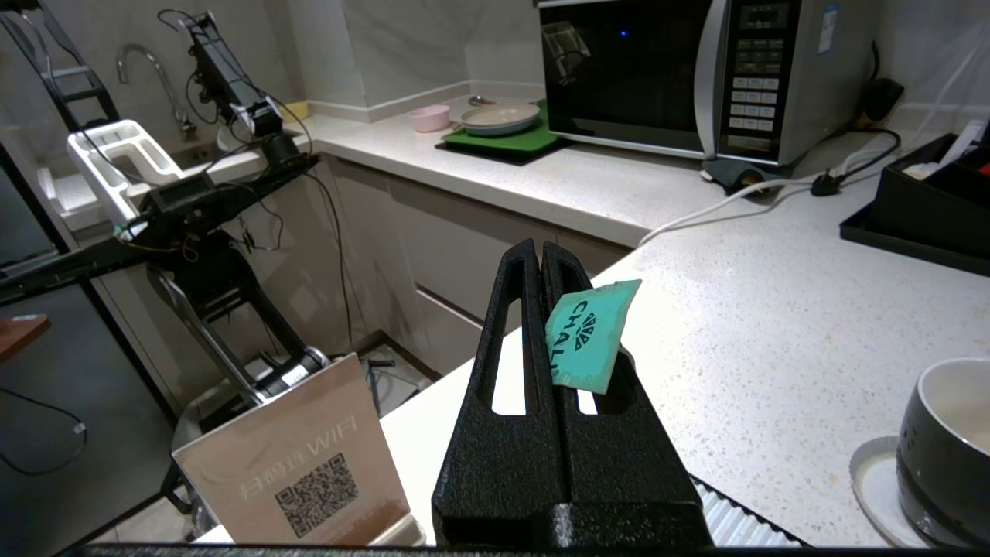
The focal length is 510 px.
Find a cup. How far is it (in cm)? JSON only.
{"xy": [947, 448], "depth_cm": 27.1}
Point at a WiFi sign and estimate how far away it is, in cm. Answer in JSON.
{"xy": [293, 456], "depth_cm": 27.8}
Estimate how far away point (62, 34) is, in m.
1.019
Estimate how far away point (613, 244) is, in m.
0.802
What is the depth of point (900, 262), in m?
0.572
